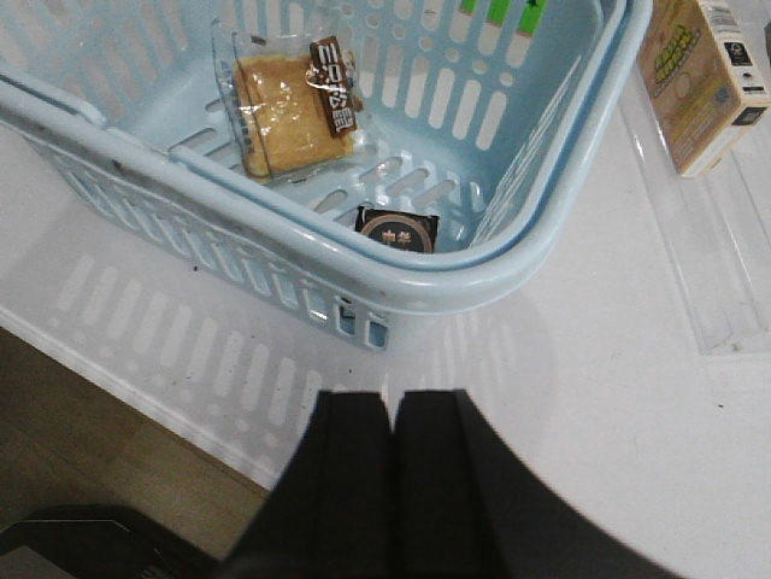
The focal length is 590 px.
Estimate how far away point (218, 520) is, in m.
1.056
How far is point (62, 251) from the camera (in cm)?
40.0
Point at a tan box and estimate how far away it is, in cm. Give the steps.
Location: (707, 89)
Edge pixels: (649, 97), (754, 60)
Size in the image = √((754 − 649)² + (97 − 60)²) = 111 px
Real size ≈ 8.6 cm
Distance from the camera = focal length × real size / size in the image = 590 × 8.6 / 111 = 45.7 cm
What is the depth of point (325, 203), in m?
0.426
